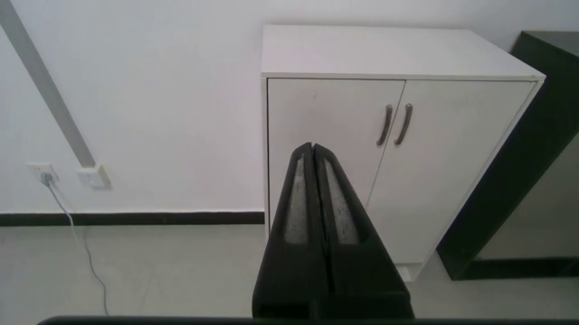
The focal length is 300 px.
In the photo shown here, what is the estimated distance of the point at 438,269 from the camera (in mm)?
1235

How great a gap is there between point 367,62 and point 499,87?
0.28 m

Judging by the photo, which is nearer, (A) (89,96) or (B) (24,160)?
(A) (89,96)

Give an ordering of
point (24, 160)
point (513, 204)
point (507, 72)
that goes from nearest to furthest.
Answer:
point (507, 72)
point (513, 204)
point (24, 160)

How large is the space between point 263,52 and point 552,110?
756mm

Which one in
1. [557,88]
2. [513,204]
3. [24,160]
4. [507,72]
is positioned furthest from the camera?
[24,160]

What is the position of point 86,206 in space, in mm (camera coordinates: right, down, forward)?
(-858, 172, 1249)

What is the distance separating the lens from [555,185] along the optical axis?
0.83 meters

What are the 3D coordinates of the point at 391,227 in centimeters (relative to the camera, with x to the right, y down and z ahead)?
(32.7, 19.7, 93.5)

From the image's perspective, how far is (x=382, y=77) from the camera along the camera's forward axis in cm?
58.4

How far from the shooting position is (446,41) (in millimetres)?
746

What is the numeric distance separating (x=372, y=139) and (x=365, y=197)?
20.5cm

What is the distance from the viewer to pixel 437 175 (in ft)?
2.58

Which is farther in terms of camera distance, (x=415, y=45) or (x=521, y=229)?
(x=521, y=229)

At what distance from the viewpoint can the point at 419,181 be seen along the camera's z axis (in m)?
0.80

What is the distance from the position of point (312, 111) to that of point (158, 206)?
931 millimetres

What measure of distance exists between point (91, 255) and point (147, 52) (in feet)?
2.96

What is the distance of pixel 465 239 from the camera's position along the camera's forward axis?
1090 mm

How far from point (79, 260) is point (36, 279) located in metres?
0.15

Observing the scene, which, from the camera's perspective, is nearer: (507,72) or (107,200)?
(507,72)

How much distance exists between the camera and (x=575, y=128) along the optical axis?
701 millimetres

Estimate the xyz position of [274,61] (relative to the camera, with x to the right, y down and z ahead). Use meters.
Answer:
(-0.027, -0.209, 0.591)

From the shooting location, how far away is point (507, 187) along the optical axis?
89.8 cm
